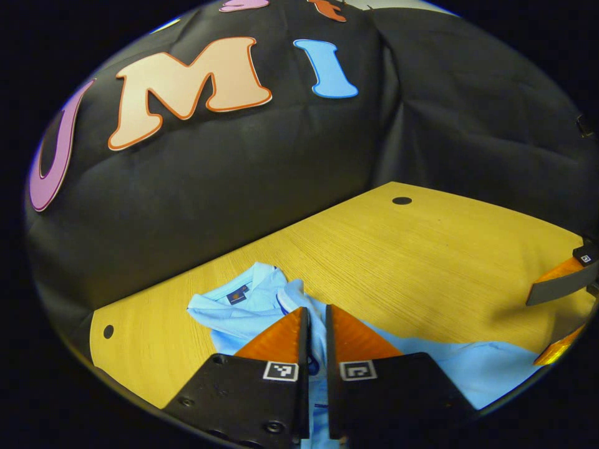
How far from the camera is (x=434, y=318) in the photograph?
0.161 metres

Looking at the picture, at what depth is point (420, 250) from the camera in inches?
10.79

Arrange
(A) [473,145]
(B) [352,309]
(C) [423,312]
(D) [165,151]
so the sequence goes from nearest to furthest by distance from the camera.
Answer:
(C) [423,312], (B) [352,309], (D) [165,151], (A) [473,145]

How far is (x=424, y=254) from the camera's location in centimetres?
26.2

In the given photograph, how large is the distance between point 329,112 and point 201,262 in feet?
1.632

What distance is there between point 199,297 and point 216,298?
0.028 metres

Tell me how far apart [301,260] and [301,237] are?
75mm

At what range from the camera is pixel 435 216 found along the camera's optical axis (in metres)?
0.350

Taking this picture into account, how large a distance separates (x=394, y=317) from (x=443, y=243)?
18.1cm

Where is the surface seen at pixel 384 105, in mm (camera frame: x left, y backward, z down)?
(-248, -473, -423)

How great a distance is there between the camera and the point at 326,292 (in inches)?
10.06

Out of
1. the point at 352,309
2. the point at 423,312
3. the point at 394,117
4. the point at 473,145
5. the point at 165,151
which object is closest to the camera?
the point at 423,312

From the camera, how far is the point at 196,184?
34.0cm

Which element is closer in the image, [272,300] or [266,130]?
[272,300]

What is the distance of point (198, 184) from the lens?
34.2cm

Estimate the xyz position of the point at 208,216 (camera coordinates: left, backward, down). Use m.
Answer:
(0.186, -0.375, -0.019)

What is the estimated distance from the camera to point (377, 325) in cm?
18.3

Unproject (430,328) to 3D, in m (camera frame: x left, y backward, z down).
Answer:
(-0.137, -0.152, 0.128)

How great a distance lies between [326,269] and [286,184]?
0.774 ft

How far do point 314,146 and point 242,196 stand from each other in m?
0.209

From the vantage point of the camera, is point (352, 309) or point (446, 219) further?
point (446, 219)

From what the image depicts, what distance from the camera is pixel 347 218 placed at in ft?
1.384

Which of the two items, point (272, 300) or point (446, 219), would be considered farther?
point (446, 219)
